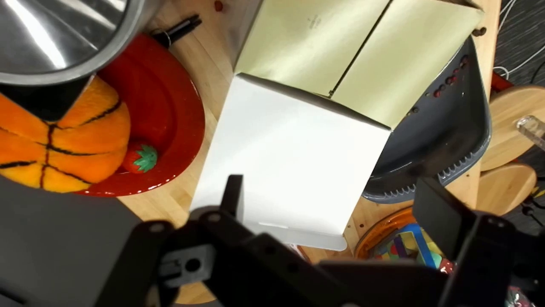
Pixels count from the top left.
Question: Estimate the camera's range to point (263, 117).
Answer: 237 millimetres

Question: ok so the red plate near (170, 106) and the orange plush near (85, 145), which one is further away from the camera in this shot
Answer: The red plate

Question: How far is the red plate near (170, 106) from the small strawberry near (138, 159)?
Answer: 79 millimetres

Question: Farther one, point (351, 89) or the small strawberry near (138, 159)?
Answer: The small strawberry near (138, 159)

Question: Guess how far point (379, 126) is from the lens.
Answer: 275 millimetres

